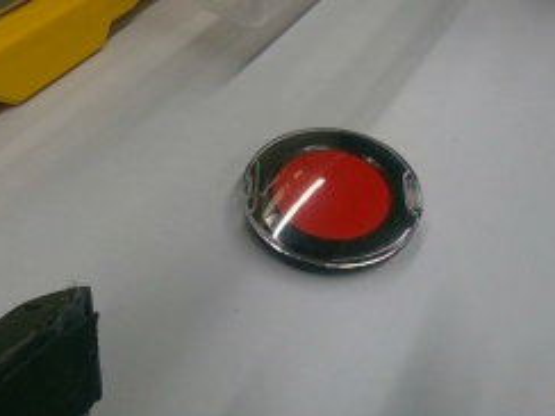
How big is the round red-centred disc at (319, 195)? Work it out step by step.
Real size ≈ 4.0 cm
Opposite edges: (276, 195), (390, 195)
Size in the image = 390 - 276 = 114 px
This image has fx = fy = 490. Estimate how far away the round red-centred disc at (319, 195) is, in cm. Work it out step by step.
Distance from the camera = focal length · real size / size in the image = 490 · 4.0 / 114 = 17.2 cm
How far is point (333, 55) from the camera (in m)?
0.233
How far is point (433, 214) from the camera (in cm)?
17.8
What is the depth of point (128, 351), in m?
0.142
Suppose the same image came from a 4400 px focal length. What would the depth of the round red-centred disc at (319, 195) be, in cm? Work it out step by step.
Distance from the camera = focal length · real size / size in the image = 4400 · 4.0 / 114 = 154.4 cm
